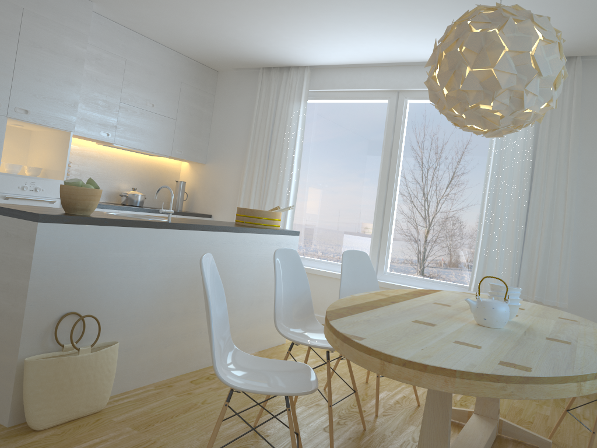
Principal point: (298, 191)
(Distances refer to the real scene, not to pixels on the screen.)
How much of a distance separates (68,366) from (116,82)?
11.0 feet

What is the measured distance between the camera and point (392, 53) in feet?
15.9

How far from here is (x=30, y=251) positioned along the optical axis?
2319 millimetres

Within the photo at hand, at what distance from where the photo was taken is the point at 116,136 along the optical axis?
511cm

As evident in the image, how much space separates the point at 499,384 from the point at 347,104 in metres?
4.36

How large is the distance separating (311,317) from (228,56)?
3.59 metres

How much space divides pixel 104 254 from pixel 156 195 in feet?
2.06

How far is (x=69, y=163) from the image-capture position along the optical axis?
4.82 m

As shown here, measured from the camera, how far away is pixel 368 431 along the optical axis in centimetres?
273

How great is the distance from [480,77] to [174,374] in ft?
8.02

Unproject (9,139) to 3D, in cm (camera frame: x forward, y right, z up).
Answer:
(457, -256, 46)

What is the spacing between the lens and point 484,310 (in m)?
2.16

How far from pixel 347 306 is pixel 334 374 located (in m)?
1.63

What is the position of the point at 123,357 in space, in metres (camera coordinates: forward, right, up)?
(2.82, -0.96, -0.91)

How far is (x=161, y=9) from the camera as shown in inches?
176

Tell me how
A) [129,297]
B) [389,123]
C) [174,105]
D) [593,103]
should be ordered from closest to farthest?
[129,297], [593,103], [389,123], [174,105]

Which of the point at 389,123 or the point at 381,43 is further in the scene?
the point at 389,123

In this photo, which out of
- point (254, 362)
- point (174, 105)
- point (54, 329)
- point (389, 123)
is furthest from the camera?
point (174, 105)

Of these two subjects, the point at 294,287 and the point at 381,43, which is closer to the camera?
the point at 294,287

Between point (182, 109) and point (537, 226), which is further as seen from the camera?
point (182, 109)

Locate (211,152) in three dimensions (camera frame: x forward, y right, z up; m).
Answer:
(6.28, -1.05, 0.47)

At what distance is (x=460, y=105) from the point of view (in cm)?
238

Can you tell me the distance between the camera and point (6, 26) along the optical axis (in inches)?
153
